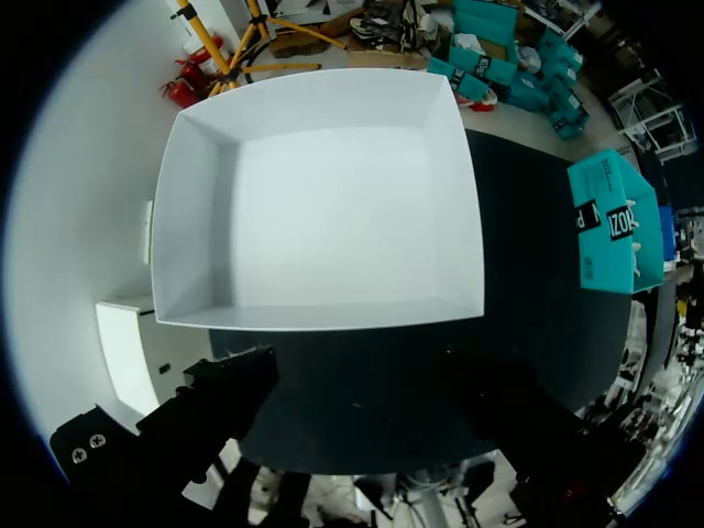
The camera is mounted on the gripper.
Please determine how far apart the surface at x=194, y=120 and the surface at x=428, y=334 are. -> about 50.8 cm
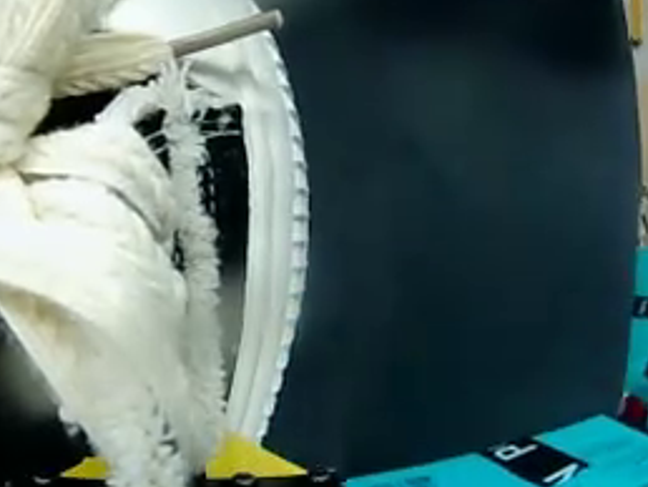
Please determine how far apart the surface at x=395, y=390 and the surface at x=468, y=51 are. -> about 24.3 cm
